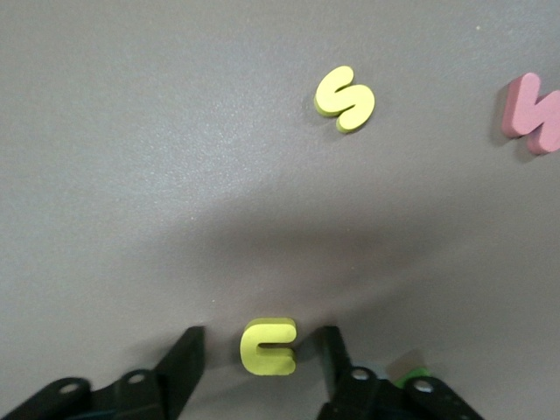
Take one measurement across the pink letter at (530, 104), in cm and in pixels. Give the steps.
Actual span ~ 3.3 cm
Endpoints: (530, 73), (530, 151)
Span in the image = 151 - 73 = 78 px
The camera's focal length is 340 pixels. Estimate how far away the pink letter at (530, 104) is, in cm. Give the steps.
Distance = focal length * actual span / span in the image = 340 * 3.3 / 78 = 14.4 cm
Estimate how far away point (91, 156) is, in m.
0.145
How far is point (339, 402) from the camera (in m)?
0.093
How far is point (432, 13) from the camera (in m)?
0.144
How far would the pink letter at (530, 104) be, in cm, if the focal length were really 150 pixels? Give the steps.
Distance = focal length * actual span / span in the image = 150 * 3.3 / 78 = 6.3 cm
